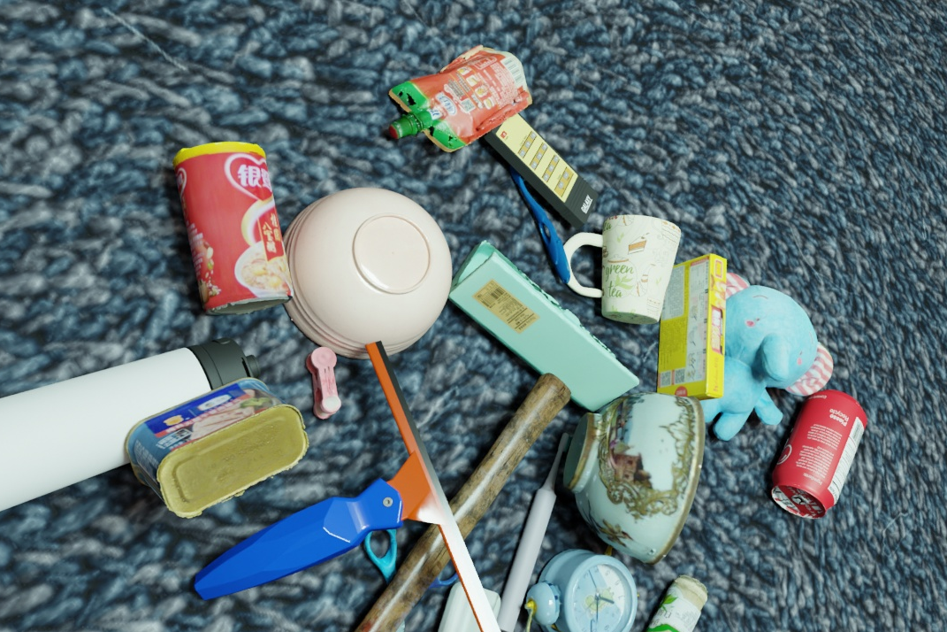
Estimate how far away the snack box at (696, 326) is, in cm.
86.2
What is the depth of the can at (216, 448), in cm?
53.9
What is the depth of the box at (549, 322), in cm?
75.3
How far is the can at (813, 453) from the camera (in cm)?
94.0
